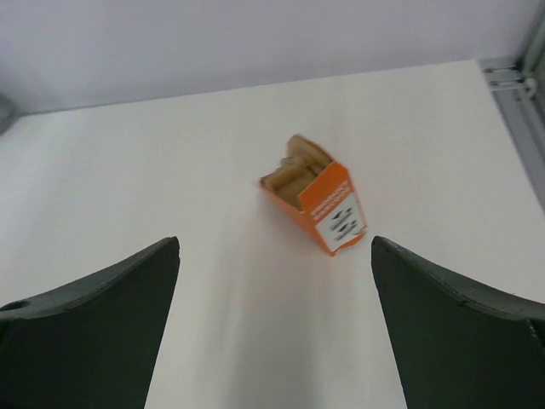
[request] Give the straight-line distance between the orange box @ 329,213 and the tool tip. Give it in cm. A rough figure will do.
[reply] 15 centimetres.
